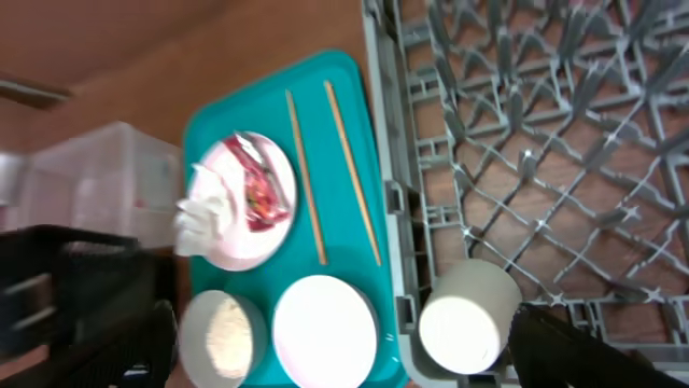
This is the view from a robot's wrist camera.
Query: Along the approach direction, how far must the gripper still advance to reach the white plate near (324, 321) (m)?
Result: Roughly 0.225 m.
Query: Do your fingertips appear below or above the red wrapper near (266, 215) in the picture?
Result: The fingertips appear below the red wrapper near (266, 215) in the picture.
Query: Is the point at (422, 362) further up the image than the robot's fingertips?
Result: No.
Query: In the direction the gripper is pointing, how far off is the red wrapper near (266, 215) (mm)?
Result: Close to 325 mm.
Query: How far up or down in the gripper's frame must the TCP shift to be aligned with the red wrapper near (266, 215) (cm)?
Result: Move 14.2 cm down.
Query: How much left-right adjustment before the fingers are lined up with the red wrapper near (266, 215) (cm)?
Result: 9.9 cm to the left, more or less.
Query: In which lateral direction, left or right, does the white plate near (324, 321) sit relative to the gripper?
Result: Left for the white plate near (324, 321).
